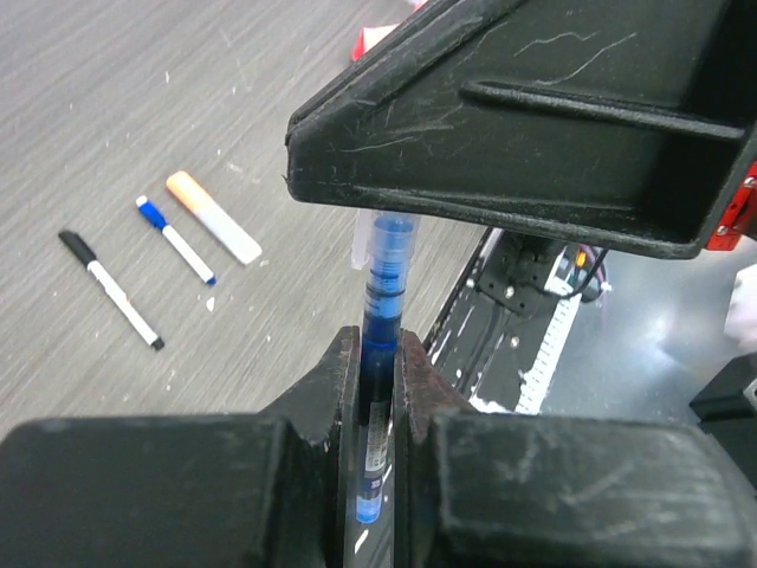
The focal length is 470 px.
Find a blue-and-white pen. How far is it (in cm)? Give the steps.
Location: (148, 210)
Edges: (138, 198), (215, 282)
Size in pixels = sqrt((215 - 138)**2 + (282 - 198)**2) = 114 px
Real size ~ 11.1 cm
Distance from the camera = focal length * real size / size in pixels = 470 * 11.1 / 114 = 45.8 cm
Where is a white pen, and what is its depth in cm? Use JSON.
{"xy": [75, 243], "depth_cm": 41.4}
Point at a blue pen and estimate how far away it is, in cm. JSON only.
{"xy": [390, 245], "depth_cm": 10.8}
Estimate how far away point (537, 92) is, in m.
0.083
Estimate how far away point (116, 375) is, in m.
0.392
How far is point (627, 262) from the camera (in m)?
0.574
